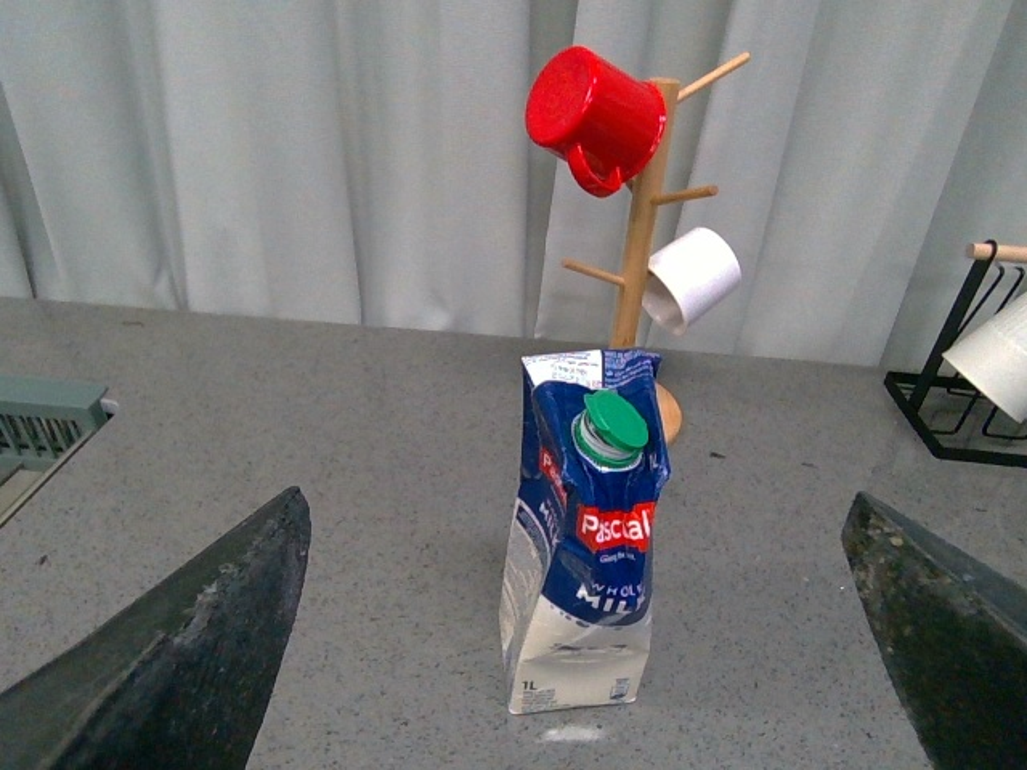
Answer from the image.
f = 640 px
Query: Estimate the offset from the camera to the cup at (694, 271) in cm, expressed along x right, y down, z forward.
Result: (14.7, -10.0, 51.8)
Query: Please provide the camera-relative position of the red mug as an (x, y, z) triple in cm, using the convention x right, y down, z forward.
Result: (5.4, -17.6, 40.3)
